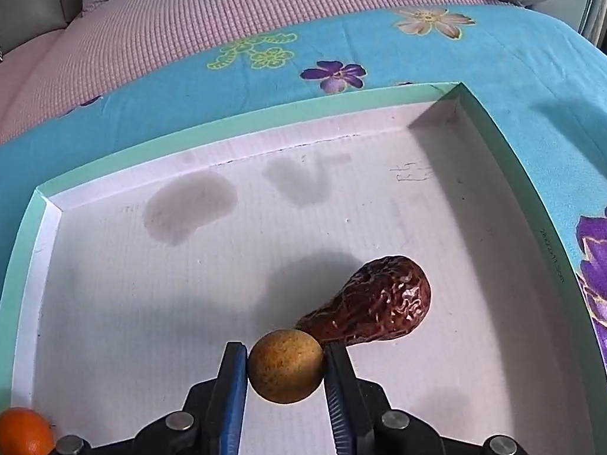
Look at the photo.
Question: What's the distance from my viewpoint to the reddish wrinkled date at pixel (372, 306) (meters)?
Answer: 0.130 m

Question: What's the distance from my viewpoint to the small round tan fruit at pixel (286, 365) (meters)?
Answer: 0.110 m

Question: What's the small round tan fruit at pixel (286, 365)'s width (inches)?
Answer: 1.0 in

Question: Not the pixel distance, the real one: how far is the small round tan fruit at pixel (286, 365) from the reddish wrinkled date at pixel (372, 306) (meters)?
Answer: 0.041 m

